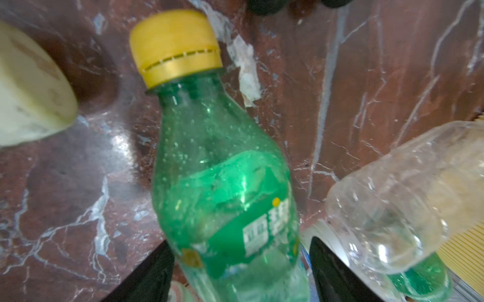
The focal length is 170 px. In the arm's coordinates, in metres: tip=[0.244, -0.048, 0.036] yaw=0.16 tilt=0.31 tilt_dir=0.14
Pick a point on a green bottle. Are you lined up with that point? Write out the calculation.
Green bottle: at (424, 283)
Where the gripper would land: (225, 204)
Error right in the picture: about 0.190 m
Error up in the picture: about -0.103 m
Picture right, in the arm's axes = (cos(yaw), sin(yaw)) = (cos(0.16), sin(0.16)) = (0.987, 0.159)
Picture up, in the arm's axes = (-sin(yaw), cos(yaw)) = (-0.159, 0.987)
Move = error right * picture right + error up * picture up = 0.190 * (0.987, 0.159) + (-0.103) * (-0.159, 0.987) = (0.204, -0.071) m
New position = tip + move = (0.244, -0.048) + (0.204, -0.071) = (0.448, -0.119) m
Distance to move = sqrt(0.204^2 + (-0.071)^2) = 0.216 m
Lined up (within 0.02 m)? 0.216 >= 0.02, so no
